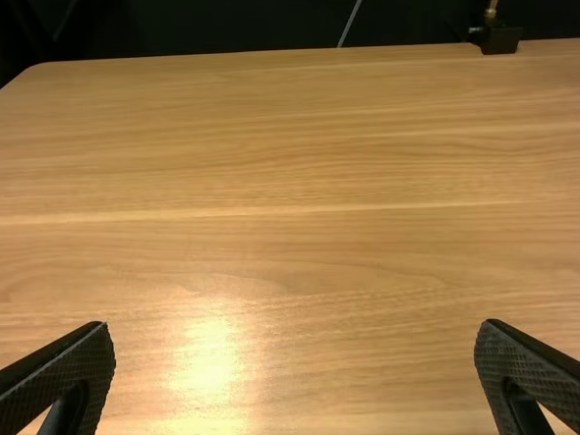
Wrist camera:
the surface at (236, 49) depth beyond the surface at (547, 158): 27.1cm
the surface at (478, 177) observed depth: 33.2cm
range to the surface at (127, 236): 29.9cm
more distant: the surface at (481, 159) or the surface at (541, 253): the surface at (481, 159)
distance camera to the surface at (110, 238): 29.9cm
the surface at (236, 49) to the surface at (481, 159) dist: 43.4cm
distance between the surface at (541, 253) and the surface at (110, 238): 31.8cm
